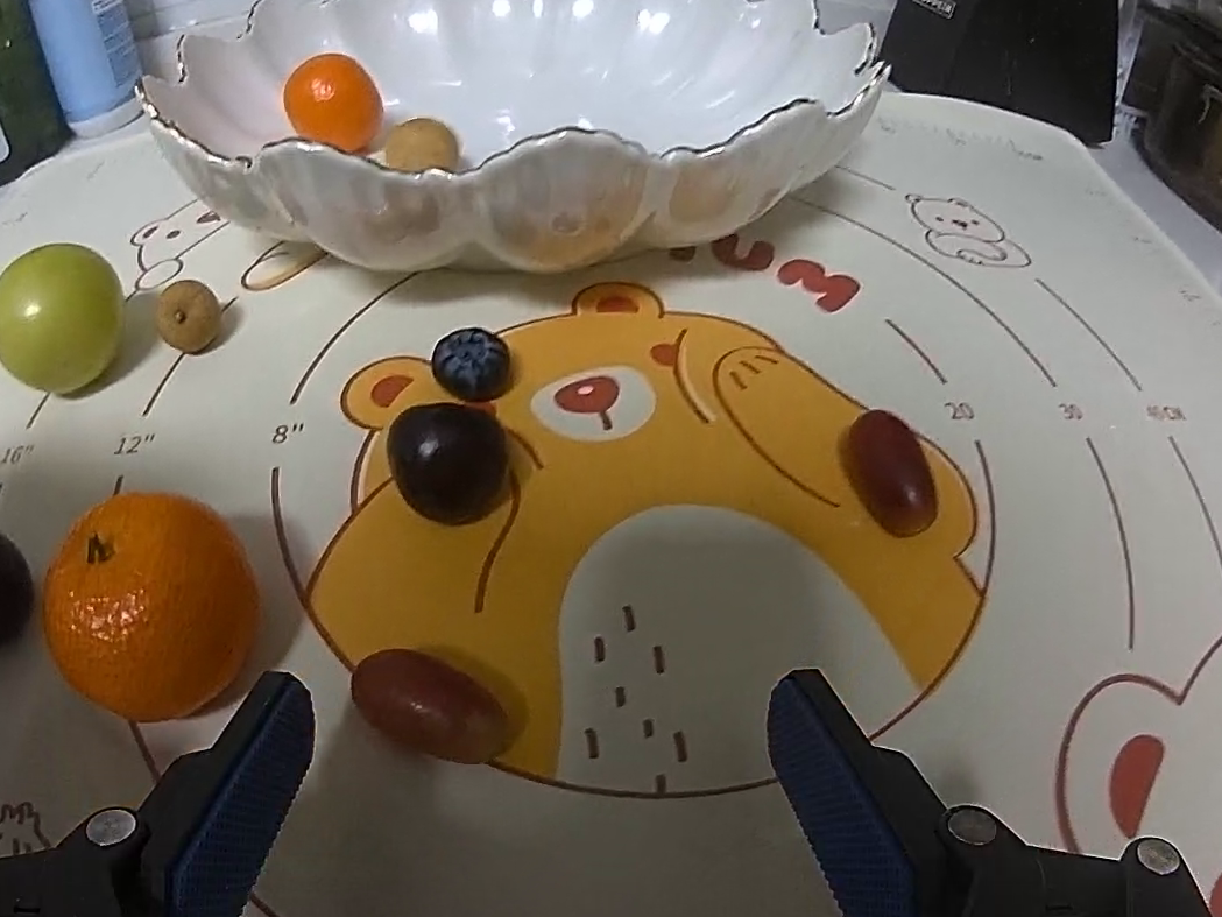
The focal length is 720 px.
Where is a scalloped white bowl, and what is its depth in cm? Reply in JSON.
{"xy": [622, 111], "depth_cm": 30.1}
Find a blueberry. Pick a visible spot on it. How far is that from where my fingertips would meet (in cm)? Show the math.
Where the fingertips would meet: at (544, 682), depth ≈ 12.9 cm
Blueberry: at (473, 359), depth ≈ 18.4 cm
Ahead = object depth - fingertip depth = 18.4 - 12.9 = 5.5 cm
Right of the fingertips ≈ -1.8 cm
Down from the fingertips ≈ -6.9 cm
Straight-line distance = sqrt(ahead^2 + right^2 + down^2) = sqrt(5.5^2 + (-1.8)^2 + (-6.9)^2) = 9.0 cm
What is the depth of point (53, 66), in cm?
31.7
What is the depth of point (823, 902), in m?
0.110
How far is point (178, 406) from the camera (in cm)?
19.6
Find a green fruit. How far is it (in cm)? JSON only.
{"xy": [53, 316], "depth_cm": 17.4}
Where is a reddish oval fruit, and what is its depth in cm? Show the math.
Location: (435, 711)
Edges: (354, 669), (507, 746)
Size in pixels = sqrt((507 - 354)^2 + (746 - 669)^2) = 171 px
Real size ≈ 3.2 cm
Distance from the camera = focal length * real size / size in pixels = 720 * 3.2 / 171 = 13.5 cm
